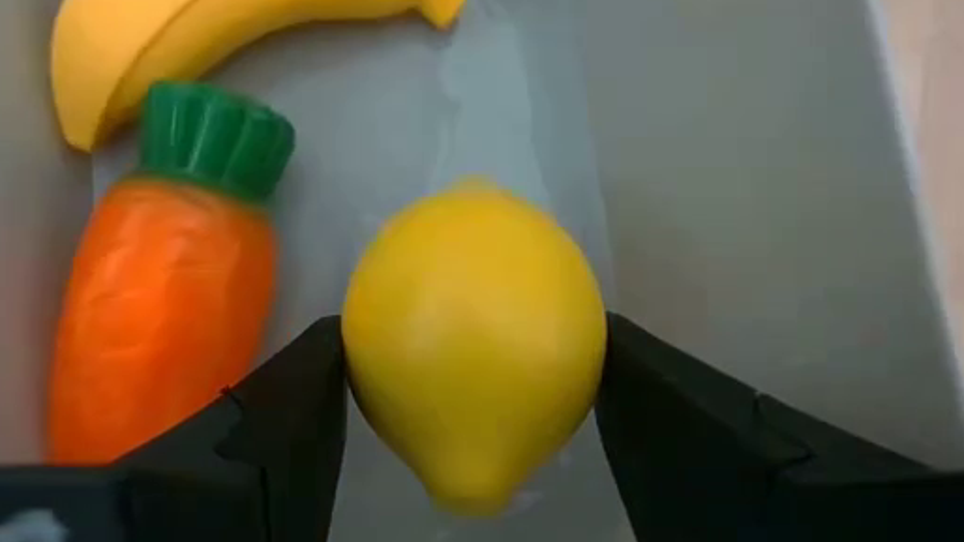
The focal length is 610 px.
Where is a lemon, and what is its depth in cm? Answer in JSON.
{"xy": [475, 342], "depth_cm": 8.1}
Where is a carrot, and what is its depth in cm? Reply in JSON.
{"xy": [164, 310], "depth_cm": 10.7}
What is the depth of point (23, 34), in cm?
12.0
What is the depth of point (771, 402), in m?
0.07
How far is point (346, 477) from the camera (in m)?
0.14
